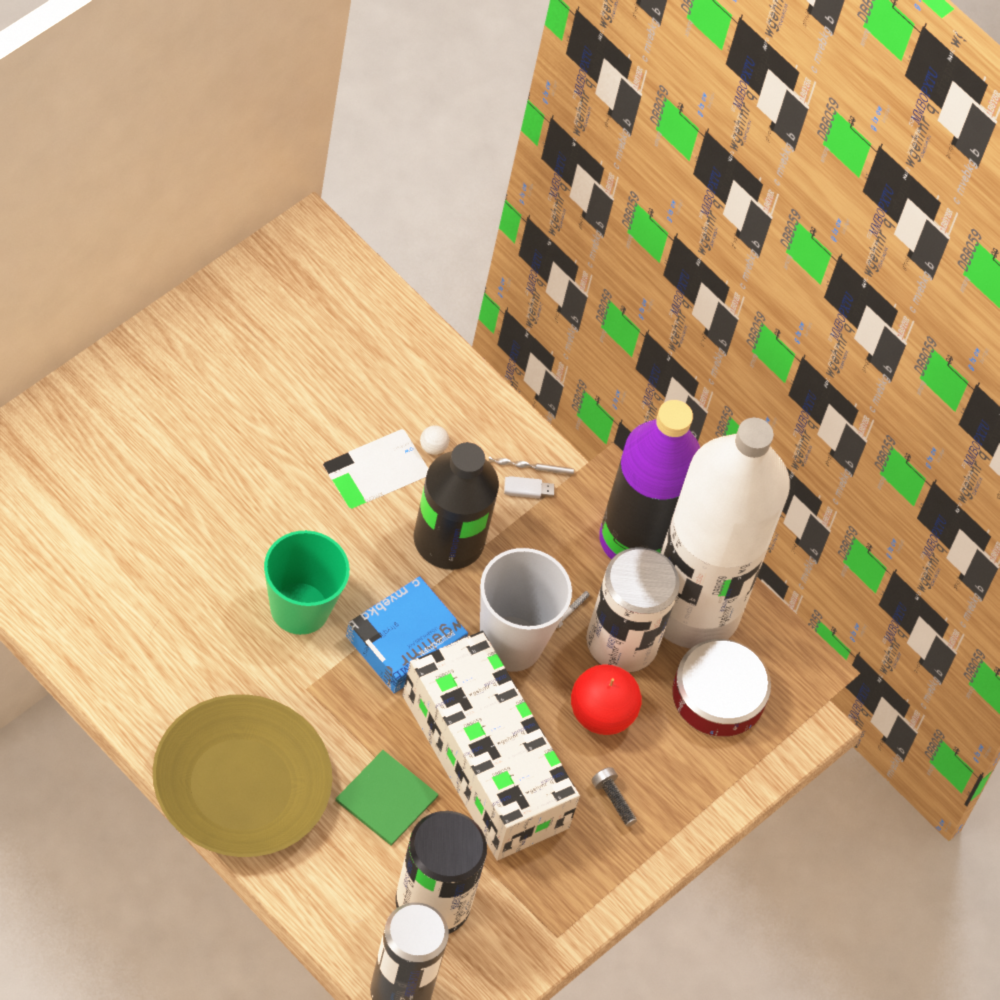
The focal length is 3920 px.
The range from the camera to the plug at (527, 487) is 3.6 m.
The range from the camera to the can at (632, 609) is 3.4 m.
The vector from the spot at (787, 443) to the spot at (561, 716) has a length of 0.6 m.
From the look of it, the spot at (739, 479) is 3.3 m from the camera.
In the real scene, the plate at (242, 775) and the plug at (527, 487) are separated by 0.4 m, point to point.
From the viewpoint of this photo, the box at (490, 745) is 3.4 m away.
Measured from the camera, the plate at (242, 775) is 3.4 m away.
